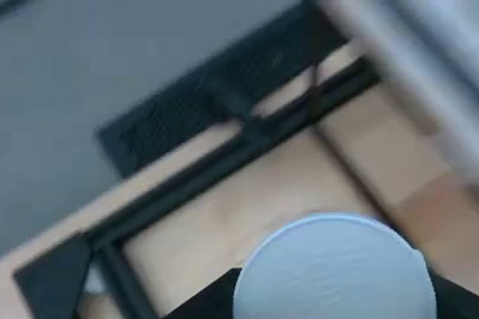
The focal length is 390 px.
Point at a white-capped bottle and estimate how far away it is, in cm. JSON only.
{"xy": [333, 312], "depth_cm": 8.5}
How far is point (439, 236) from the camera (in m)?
0.299
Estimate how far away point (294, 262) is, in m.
0.085
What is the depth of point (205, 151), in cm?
32.3
